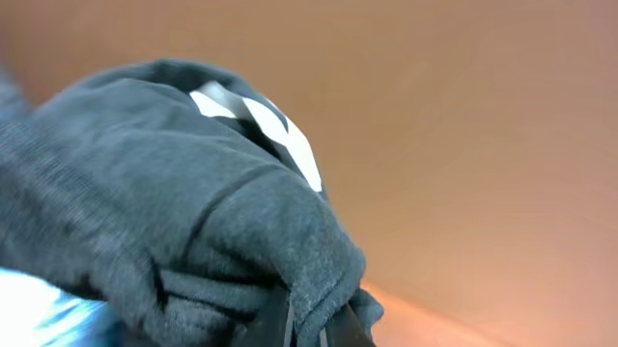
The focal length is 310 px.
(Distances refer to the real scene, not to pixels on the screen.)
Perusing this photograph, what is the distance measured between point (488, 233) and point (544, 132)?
0.504 feet

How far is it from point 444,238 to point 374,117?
0.206 meters

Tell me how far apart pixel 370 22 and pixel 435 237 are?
11.22 inches

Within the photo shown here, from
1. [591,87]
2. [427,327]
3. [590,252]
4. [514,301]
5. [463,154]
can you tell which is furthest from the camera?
[427,327]

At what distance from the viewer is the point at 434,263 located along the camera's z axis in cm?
45.0

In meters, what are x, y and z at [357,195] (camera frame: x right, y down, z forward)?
(0.060, 0.026, 0.386)

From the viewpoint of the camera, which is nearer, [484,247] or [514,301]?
[484,247]

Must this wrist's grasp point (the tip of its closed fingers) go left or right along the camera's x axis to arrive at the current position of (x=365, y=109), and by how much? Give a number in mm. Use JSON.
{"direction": "right", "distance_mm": 55}

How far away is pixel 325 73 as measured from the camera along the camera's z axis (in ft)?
0.928

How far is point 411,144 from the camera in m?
0.313

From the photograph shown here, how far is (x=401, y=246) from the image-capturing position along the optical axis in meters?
0.439

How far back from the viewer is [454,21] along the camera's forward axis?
8.98 inches

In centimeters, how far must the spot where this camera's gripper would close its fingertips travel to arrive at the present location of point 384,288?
48.9

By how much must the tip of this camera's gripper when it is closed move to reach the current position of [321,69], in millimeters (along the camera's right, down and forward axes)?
(12, -128, 186)

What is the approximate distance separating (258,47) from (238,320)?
9.80 inches

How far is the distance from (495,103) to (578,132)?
0.075 metres

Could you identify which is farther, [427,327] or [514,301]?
[427,327]

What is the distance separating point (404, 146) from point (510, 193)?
0.124m

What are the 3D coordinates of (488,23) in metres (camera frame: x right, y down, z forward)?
(0.129, -0.109, 0.223)

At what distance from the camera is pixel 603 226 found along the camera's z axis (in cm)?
32.5

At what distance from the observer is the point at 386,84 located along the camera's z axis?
0.904 ft

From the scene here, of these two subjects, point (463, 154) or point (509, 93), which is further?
point (463, 154)

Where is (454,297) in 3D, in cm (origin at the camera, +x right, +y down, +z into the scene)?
(23.5, 19.9, 50.3)

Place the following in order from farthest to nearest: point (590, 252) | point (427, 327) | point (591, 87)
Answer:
point (427, 327), point (590, 252), point (591, 87)

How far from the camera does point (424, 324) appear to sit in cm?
54.0

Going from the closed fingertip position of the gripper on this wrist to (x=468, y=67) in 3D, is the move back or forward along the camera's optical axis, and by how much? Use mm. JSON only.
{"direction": "forward", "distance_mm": 153}

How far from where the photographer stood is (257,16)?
263mm
